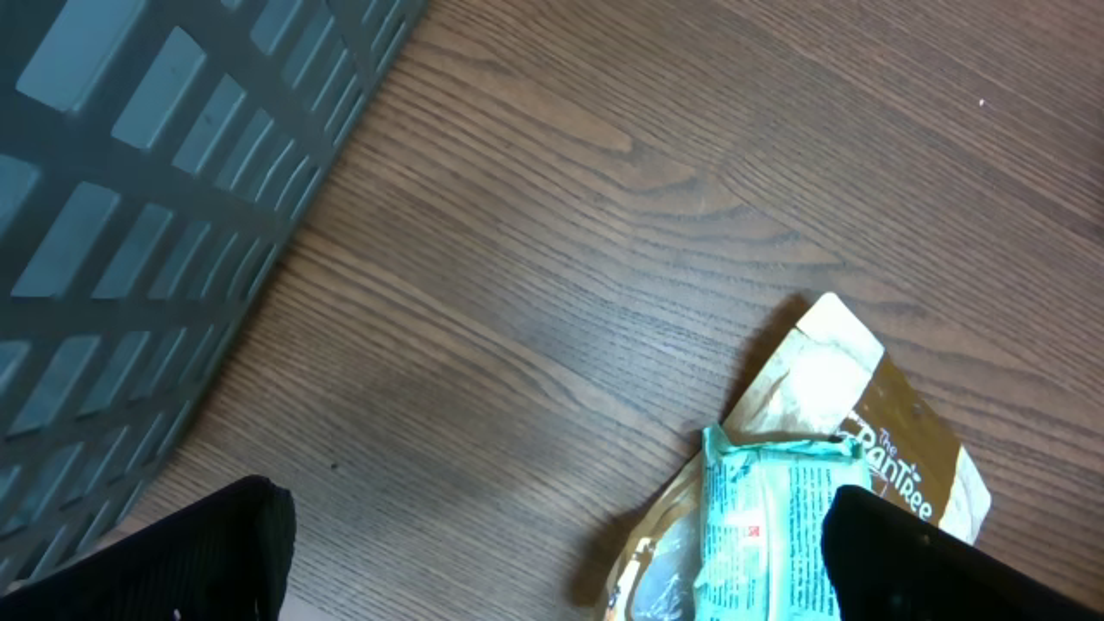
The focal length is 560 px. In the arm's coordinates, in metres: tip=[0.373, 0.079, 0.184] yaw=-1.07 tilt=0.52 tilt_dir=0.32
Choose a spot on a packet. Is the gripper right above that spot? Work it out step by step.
Packet: pixel (830, 388)
Going straight down, the gripper lands at: (513, 397)
Gap right in the picture: about 0.150 m
Gap up in the picture: about 0.008 m
Picture right, in the arm's axes = (cos(yaw), sin(yaw)) = (cos(-1.07), sin(-1.07)) = (0.480, -0.877)
Picture up, in the arm's axes = (-sin(yaw), cos(yaw)) = (0.877, 0.480)
Move = gap right * picture right + gap up * picture up = 0.150 * (0.480, -0.877) + 0.008 * (0.877, 0.480) = (0.079, -0.128) m
Goal = tip + move = (0.373, 0.079) + (0.079, -0.128) = (0.452, -0.049) m
Distance to move = sqrt(0.079^2 + (-0.128)^2) = 0.150 m
Lined up (within 0.02 m)? 0.150 >= 0.02, so no
